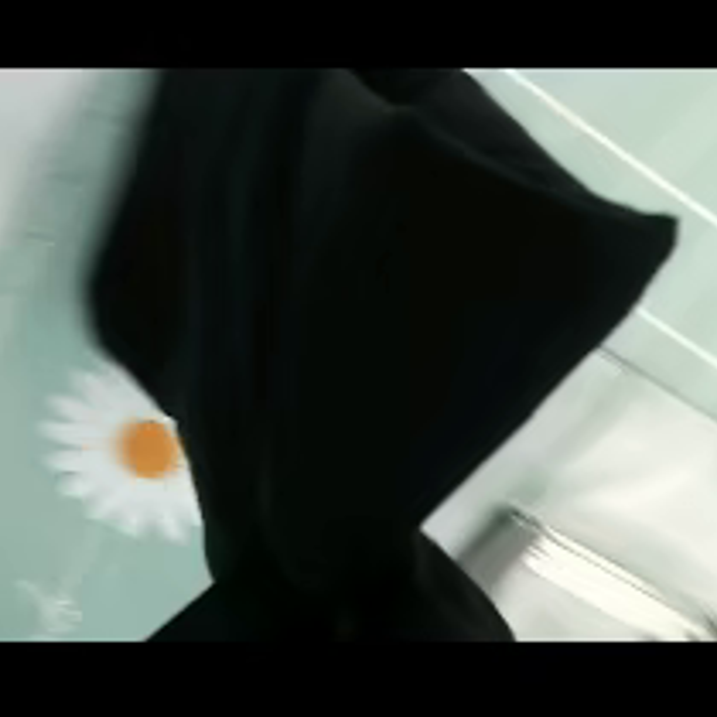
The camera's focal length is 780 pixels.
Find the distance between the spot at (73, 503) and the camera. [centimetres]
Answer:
approx. 48 centimetres
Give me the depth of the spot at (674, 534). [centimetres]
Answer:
approx. 45 centimetres
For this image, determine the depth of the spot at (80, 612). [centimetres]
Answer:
approx. 51 centimetres
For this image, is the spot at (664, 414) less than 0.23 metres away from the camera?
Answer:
no
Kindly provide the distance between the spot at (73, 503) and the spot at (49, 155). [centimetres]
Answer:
approx. 21 centimetres
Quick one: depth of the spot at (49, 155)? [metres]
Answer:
approx. 0.41 metres
